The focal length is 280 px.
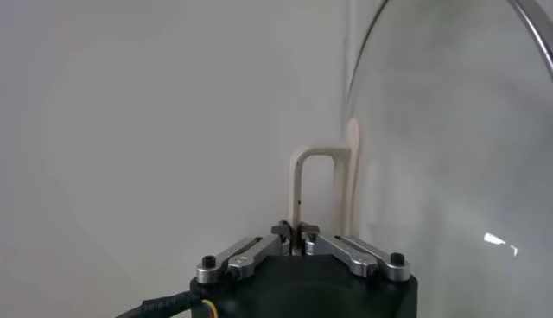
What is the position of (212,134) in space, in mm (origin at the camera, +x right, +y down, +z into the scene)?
(-138, -56, 585)

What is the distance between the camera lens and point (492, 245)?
0.599ft

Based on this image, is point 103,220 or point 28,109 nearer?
point 28,109

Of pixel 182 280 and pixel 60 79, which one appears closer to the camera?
pixel 60 79

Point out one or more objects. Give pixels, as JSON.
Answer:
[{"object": "glass lid", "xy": [449, 155]}]

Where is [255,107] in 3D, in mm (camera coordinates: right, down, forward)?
(-48, -108, 569)

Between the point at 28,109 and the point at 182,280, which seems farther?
the point at 182,280

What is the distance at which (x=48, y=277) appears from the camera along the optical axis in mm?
699

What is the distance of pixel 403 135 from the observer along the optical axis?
1.006ft

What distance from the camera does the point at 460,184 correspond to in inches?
8.42

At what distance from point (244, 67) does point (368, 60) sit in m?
0.24

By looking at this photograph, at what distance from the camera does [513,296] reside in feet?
0.56

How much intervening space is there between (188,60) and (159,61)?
5.8 cm

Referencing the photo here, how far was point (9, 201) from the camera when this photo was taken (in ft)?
2.09

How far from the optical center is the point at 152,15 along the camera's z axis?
0.52 metres

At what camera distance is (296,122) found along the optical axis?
574 mm

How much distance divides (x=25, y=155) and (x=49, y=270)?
0.30 m

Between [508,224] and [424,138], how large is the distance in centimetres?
11.0
